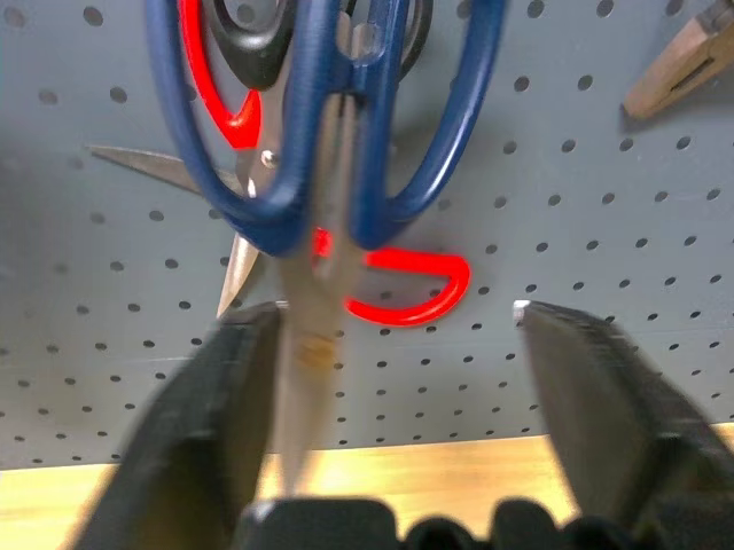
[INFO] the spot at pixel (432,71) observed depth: 16.1 centimeters.
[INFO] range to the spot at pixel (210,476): 6.7 centimeters.
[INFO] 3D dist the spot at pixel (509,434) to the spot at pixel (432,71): 24.0 centimeters.
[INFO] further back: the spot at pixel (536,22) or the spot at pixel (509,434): The spot at pixel (509,434).
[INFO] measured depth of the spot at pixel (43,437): 29.0 centimeters.
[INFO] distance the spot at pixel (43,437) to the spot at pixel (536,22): 35.7 centimeters.
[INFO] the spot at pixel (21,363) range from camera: 24.8 centimeters.
